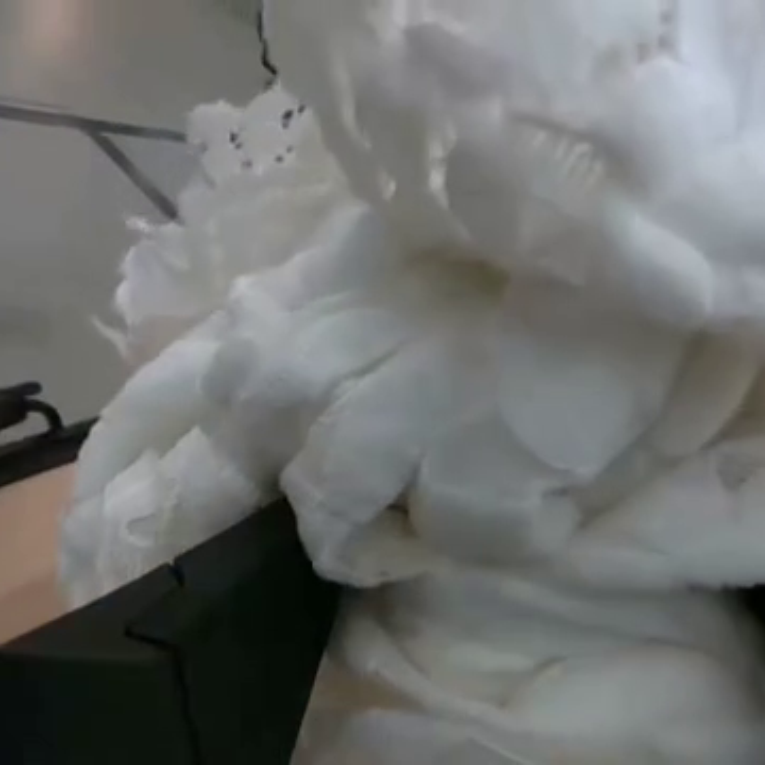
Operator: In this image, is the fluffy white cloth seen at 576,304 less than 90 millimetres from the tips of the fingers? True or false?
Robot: True
